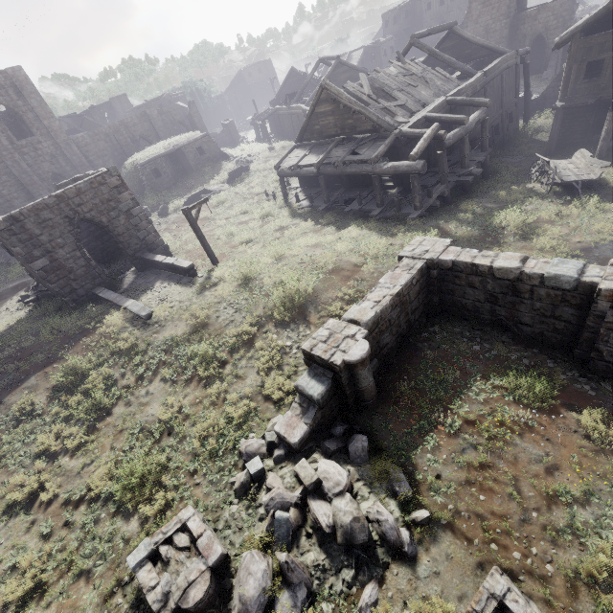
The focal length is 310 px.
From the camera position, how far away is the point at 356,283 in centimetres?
1241

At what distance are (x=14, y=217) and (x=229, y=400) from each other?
13235mm

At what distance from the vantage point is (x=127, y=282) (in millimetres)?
17578

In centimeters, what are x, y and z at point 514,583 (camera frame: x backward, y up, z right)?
(-509, -460, 346)

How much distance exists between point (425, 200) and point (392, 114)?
582 cm

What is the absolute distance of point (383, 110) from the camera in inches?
700

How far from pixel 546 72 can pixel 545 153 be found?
74.1 feet

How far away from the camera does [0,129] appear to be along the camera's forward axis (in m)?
26.7

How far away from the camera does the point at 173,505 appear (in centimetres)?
720

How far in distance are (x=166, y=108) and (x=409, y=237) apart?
5161 cm

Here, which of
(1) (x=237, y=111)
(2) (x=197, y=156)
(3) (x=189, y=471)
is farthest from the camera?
(1) (x=237, y=111)

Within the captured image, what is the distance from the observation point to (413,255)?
979 centimetres

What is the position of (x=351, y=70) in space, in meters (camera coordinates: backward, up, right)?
(-30.64, 23.60, 4.55)

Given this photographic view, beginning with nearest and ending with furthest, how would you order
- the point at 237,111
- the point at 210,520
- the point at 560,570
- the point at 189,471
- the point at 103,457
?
the point at 560,570
the point at 210,520
the point at 189,471
the point at 103,457
the point at 237,111

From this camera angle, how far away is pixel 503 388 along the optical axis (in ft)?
26.1

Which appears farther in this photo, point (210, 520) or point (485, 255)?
point (485, 255)

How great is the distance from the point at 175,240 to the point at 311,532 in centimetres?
2047

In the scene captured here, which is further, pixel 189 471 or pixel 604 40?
pixel 604 40

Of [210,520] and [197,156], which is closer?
[210,520]

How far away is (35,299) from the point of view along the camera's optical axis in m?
18.2

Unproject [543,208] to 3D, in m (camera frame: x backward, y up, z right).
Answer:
(-14.45, 4.63, 11.18)

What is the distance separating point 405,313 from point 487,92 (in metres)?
20.6

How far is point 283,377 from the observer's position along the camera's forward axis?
31.0 feet
